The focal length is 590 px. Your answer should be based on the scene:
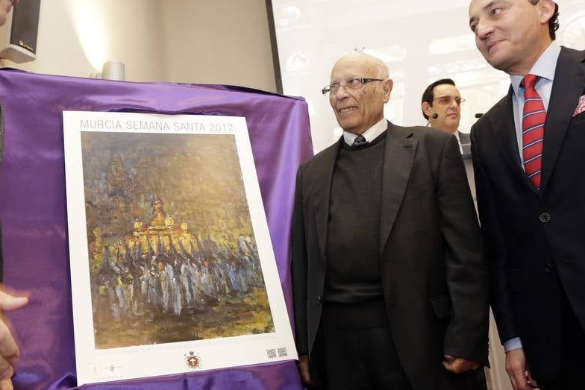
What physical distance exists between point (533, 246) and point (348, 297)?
480mm

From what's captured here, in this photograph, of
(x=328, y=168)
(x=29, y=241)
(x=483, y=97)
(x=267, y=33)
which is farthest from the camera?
(x=267, y=33)

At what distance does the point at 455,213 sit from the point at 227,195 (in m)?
0.65

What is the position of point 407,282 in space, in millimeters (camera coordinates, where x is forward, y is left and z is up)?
(1562, -299, -228)

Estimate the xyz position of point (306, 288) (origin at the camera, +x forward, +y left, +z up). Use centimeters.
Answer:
(172, -4, -27)

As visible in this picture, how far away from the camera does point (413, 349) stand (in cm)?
150

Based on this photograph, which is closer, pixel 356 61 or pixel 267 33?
pixel 356 61

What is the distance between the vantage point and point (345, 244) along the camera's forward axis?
167 centimetres

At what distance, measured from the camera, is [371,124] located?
6.11 ft

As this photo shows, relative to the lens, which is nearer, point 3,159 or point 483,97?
point 3,159

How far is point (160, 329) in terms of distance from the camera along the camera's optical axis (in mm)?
1514

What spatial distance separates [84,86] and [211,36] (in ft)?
12.2

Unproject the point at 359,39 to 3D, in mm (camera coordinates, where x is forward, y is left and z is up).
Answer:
(4372, -482, 1140)

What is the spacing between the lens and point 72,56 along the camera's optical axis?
3.02m

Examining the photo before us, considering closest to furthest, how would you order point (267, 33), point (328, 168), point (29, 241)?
point (29, 241)
point (328, 168)
point (267, 33)

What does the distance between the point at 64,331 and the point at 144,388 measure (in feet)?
0.85

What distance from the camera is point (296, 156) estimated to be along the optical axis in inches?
79.0

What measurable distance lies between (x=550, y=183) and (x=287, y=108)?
3.10 ft

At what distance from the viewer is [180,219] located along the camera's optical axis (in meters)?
1.67

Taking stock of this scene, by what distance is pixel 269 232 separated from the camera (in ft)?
6.01

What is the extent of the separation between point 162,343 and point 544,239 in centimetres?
96

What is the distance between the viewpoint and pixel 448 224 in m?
1.62

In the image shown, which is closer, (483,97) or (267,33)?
(483,97)
